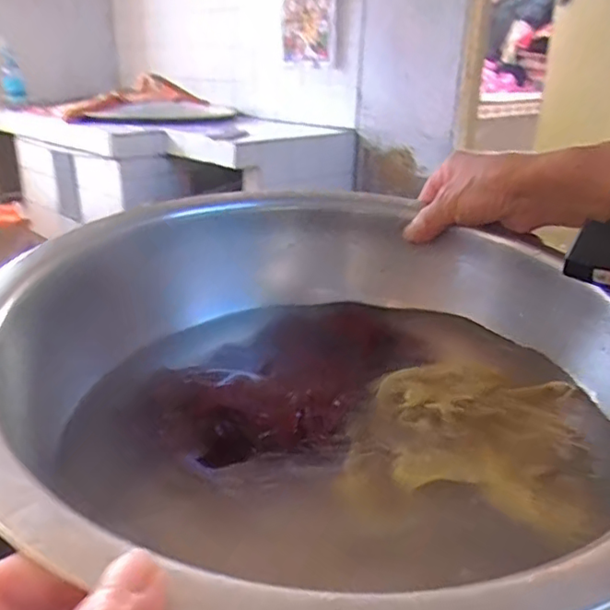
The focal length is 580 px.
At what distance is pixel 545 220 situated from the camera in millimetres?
405

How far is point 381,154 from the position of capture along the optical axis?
244.2 centimetres

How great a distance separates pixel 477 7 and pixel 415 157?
0.603 m

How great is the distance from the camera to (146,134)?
2306 millimetres

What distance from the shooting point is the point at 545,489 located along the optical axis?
29.0cm

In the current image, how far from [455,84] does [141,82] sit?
1433 millimetres

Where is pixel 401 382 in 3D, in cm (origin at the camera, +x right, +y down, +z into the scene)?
(6.1, 5.0, 36.9)

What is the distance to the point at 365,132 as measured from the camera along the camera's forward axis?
2482 mm

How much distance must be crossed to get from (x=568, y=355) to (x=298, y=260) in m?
0.217

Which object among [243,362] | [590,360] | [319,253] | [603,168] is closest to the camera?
[603,168]

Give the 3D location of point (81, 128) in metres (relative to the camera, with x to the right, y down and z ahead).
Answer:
(-0.912, -0.720, 2.367)

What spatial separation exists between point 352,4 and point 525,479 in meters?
2.289

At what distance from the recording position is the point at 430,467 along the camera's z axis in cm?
30.0

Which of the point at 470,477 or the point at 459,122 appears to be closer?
the point at 470,477

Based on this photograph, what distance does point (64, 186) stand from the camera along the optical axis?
2.703m

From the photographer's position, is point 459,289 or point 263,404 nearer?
point 263,404

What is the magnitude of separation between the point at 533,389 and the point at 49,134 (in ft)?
9.034

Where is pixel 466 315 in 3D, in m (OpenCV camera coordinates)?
(0.128, 0.008, 0.460)

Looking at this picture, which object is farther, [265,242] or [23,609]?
[265,242]

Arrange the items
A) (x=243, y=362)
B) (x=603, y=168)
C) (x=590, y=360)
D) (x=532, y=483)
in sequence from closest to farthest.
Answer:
(x=532, y=483)
(x=603, y=168)
(x=590, y=360)
(x=243, y=362)

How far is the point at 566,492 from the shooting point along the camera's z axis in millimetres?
291

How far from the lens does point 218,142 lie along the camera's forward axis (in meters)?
2.037

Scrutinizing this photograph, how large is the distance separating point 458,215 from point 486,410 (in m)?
0.150
